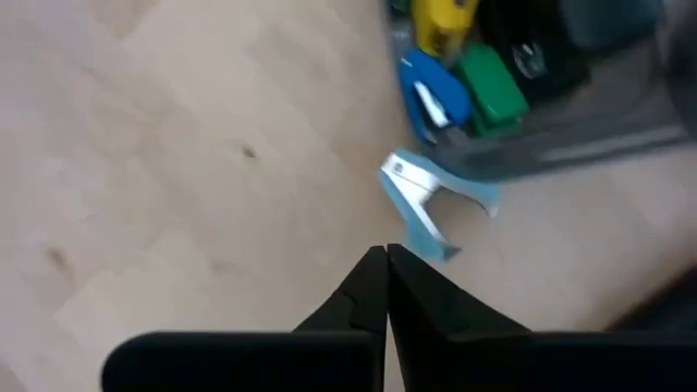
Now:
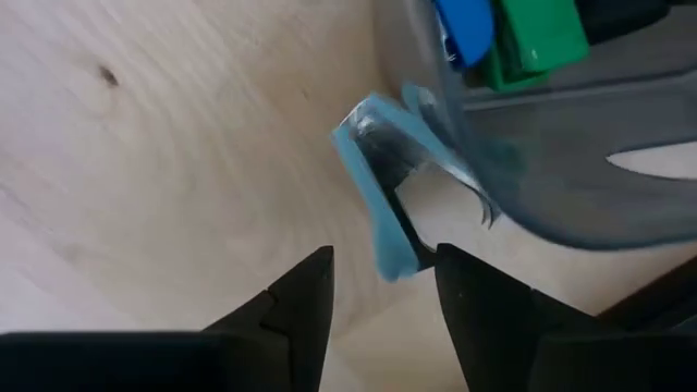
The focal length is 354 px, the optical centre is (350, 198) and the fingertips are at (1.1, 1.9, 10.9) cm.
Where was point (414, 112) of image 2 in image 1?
[428, 154]
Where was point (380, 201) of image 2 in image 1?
[412, 216]
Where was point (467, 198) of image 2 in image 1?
[474, 212]
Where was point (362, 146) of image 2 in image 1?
[396, 179]
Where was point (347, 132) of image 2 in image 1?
[386, 171]
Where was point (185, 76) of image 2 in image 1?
[292, 149]
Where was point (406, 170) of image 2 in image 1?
[428, 195]
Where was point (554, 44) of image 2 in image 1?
[503, 102]
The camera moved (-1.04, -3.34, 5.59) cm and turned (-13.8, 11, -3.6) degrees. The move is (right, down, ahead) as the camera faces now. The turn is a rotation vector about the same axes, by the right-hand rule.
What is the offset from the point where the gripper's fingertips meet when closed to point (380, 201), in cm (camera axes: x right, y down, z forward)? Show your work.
In image 1: (412, 216)
Lens distortion: small
Without the rotation = (412, 216) rotated by (13.8, -11, 3.6) degrees = (345, 132)
Disparity in y = 132 − 201 = -69 px
Pixels from centre = 132 − 198 = -66 px
Depth = (focal length × move down − pixels from centre × move ahead) ÷ disparity = (354 × (-3.34) − (-66) × 5.59) ÷ (-69) = (-1182.36 − (-368.94)) ÷ (-69) = -813.42 ÷ (-69) = 11.8 cm
Right of the camera = (x − centre x) × depth ÷ focal length = (380 − 350) × 11.8 ÷ 354 = 1.0 cm
Down from the camera = (y − centre y) × depth ÷ focal length = (201 − 198) × 11.8 ÷ 354 = 0.1 cm
From the fingertips = (right, down, depth) − fingertips = (1.0, 0.1, 11.8) − (1.1, 1.9, 10.9) = (-0.1, -1.8, 0.9) cm
Would the fingertips close on that exact spot? maybe
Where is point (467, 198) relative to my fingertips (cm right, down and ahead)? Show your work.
In image 1: (474, 212)
Lens distortion: small
Without the rotation = (474, 212) rotated by (13.8, -11, 3.6) degrees = (404, 132)
Disparity in y = 132 − 198 = -66 px
Pixels from centre = 132 − 198 = -66 px
Depth = (focal length × move down − pixels from centre × move ahead) ÷ disparity = (354 × (-3.34) − (-66) × 5.59) ÷ (-66) = (-1182.36 − (-368.94)) ÷ (-66) = -813.42 ÷ (-66) = 12.3 cm
Right of the camera = (x − centre x) × depth ÷ focal length = (467 − 350) × 12.3 ÷ 354 = 4.1 cm
Down from the camera = (y − centre y) × depth ÷ focal length = (198 − 198) × 12.3 ÷ 354 = 0.0 cm
From the fingertips = (right, down, depth) − fingertips = (4.1, 0.0, 12.3) − (1.1, 1.9, 10.9) = (3.0, -1.9, 1.4) cm
Would the fingertips close on that exact spot? no
